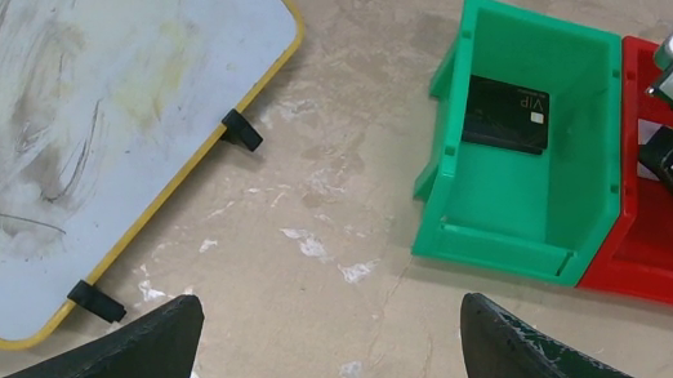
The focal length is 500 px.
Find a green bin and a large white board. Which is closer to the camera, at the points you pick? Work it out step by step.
Green bin: pixel (512, 210), depth ~ 39.3 cm
Large white board: pixel (106, 32), depth ~ 30.3 cm
Depths: 30.3 < 39.3
Closer: large white board
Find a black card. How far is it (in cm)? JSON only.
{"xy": [507, 114], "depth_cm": 41.1}
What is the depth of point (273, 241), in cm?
36.0
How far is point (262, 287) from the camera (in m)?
0.35
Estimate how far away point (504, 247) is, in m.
0.34
